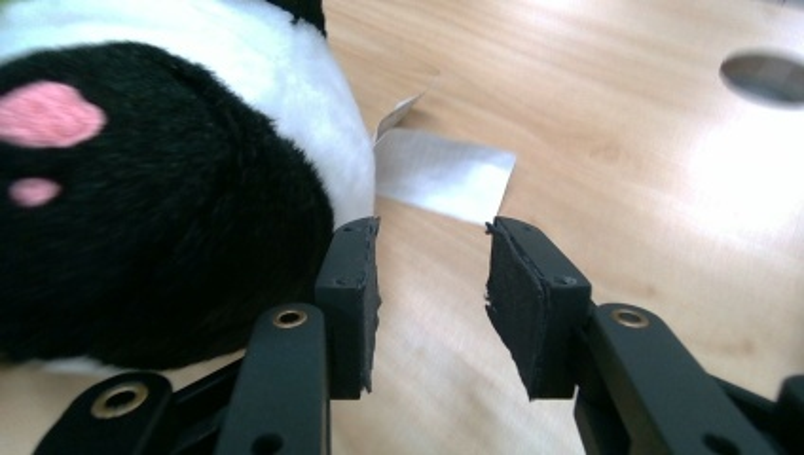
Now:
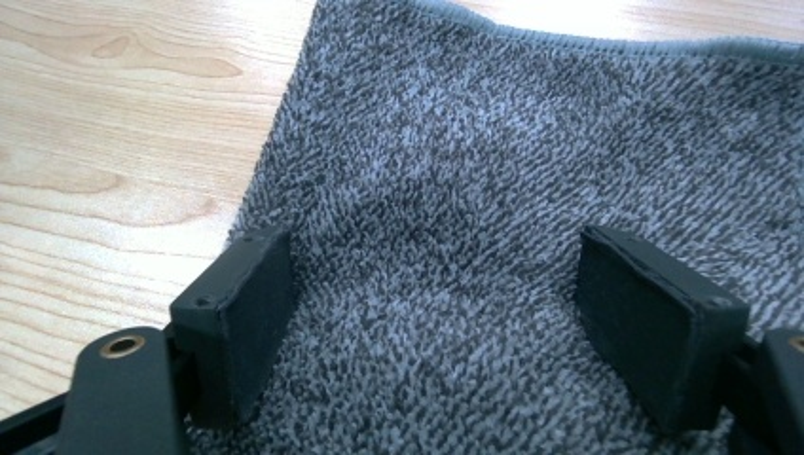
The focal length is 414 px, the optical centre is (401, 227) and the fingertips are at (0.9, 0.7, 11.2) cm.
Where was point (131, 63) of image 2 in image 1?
[628, 175]
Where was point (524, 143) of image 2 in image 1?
out of view
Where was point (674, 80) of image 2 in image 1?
out of view
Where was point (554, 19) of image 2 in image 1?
out of view
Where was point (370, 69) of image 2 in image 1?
out of view
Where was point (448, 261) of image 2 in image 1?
out of view
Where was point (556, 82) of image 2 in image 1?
out of view
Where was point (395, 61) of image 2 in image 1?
out of view
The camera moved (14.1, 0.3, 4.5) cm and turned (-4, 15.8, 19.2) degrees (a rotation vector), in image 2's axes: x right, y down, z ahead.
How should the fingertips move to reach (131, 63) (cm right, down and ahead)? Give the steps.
Same point in image 1: (628, 175)
Lens distortion: small
With the camera's turn undone = (628, 175) rotated by (4, -15.8, -19.2) degrees = (469, 104)
Disparity in x = 469 − 131 = 338 px
Pixels from centre = 469 − 401 = 68 px
Depth = (focal length × move right − pixels from centre × move ahead) / disparity = (414 × 14.1 − 68 × 4.5) / 338 = (5837.4 − 306) / 338 = 5531.4 / 338 = 16.4 cm
Right of the camera = (x − centre x) × depth / focal length = (131 − 401) × 16.4 / 414 = -10.7 cm
Down from the camera = (y − centre y) × depth / focal length = (63 − 227) × 16.4 / 414 = -6.5 cm
From the fingertips = (right, down, depth) − fingertips = (-10.7, -6.5, 16.4) − (0.9, 0.7, 11.2) = (-11.6, -7.2, 5.2) cm
Between the fingers? no
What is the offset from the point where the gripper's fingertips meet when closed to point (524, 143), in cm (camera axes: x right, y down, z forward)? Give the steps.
Same point in image 1: out of view, so can't triangulate
Depth ≈ 10.4 cm
Right of the camera = (x − centre x) × depth / focal length = (524 − 401) × 10.4 / 414 = 3.1 cm
Down from the camera = (y − centre y) × depth / focal length = (143 − 227) × 10.4 / 414 = -2.1 cm
From the fingertips = (right, down, depth) − fingertips = (3.1, -2.1, 10.4) − (0.9, 0.7, 11.2) = (2.2, -2.8, -0.8) cm
Between the fingers? no
